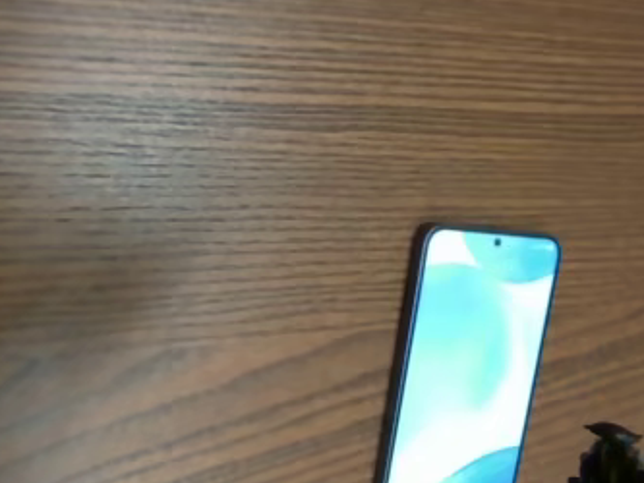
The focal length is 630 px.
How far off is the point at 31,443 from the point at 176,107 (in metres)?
0.129

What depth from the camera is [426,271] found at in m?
0.268

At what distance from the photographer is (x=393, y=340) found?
0.277m

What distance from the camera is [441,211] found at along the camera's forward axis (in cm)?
27.8

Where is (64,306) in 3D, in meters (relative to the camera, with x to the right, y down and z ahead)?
(-0.089, 0.022, 0.208)

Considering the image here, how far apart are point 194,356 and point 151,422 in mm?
29

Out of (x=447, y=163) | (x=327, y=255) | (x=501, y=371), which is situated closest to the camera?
(x=327, y=255)

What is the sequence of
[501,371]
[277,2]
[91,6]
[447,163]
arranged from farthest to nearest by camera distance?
1. [501,371]
2. [447,163]
3. [277,2]
4. [91,6]

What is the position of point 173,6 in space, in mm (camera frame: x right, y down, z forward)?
(-51, -80, 211)

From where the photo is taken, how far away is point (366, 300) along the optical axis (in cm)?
26.7

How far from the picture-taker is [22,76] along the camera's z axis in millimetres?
191

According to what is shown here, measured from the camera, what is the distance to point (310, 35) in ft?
0.777

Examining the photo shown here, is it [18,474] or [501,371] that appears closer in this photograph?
[18,474]

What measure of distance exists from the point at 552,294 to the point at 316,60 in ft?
0.508

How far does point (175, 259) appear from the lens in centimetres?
22.4

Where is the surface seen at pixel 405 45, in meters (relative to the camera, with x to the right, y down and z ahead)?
(0.032, -0.078, 0.257)

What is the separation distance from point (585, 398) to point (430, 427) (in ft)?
0.341

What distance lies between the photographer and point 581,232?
31.9 cm

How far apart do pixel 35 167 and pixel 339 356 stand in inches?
5.58

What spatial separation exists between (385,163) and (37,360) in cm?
15.3

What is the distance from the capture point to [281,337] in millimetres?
250

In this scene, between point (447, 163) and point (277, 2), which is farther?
point (447, 163)

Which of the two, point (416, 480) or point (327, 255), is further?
point (416, 480)
